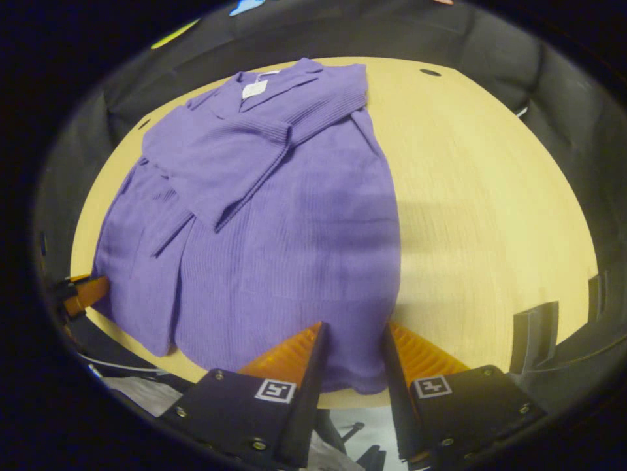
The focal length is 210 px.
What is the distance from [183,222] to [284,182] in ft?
0.339

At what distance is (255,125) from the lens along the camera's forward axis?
6.84 inches

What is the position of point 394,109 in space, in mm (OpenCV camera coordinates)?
(98, -192, 217)

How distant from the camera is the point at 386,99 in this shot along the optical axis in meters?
0.231

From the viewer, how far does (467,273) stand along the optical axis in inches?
4.98

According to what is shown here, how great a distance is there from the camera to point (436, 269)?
13.3 cm

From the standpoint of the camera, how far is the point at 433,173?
166 millimetres

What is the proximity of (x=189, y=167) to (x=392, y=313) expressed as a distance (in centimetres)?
23.9

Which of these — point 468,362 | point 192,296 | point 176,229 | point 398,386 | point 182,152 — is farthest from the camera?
point 182,152

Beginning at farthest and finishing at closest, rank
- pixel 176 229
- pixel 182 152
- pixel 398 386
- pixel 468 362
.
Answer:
1. pixel 182 152
2. pixel 176 229
3. pixel 468 362
4. pixel 398 386

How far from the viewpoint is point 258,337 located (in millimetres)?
131

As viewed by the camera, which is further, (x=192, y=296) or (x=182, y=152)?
(x=182, y=152)

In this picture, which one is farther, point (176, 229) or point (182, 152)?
point (182, 152)

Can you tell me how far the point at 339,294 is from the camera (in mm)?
137

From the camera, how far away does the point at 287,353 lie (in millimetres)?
98

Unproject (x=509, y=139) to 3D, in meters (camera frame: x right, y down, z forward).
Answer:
(0.279, -0.172, 0.176)

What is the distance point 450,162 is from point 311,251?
172 millimetres

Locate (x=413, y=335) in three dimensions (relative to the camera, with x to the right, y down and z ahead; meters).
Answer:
(0.059, 0.070, 0.104)

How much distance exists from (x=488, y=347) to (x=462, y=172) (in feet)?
0.617

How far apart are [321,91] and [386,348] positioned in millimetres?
371

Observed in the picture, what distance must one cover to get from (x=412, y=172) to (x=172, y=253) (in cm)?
23.6

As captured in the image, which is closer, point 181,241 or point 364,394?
point 364,394

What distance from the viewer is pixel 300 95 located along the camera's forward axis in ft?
0.853
